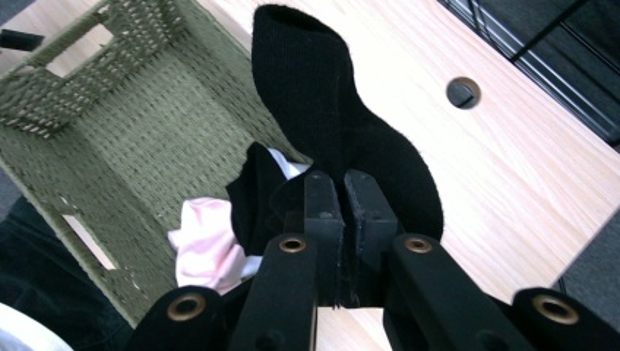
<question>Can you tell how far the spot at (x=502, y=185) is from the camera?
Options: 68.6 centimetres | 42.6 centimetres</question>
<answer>42.6 centimetres</answer>
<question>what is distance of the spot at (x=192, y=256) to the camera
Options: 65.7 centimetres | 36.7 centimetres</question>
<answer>36.7 centimetres</answer>
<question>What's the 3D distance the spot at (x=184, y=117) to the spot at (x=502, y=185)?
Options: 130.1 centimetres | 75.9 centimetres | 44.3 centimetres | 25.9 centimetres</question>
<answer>44.3 centimetres</answer>
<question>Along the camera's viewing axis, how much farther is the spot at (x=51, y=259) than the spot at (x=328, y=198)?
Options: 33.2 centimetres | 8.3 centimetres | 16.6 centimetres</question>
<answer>33.2 centimetres</answer>
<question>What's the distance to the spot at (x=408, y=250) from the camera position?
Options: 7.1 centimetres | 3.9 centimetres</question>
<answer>7.1 centimetres</answer>
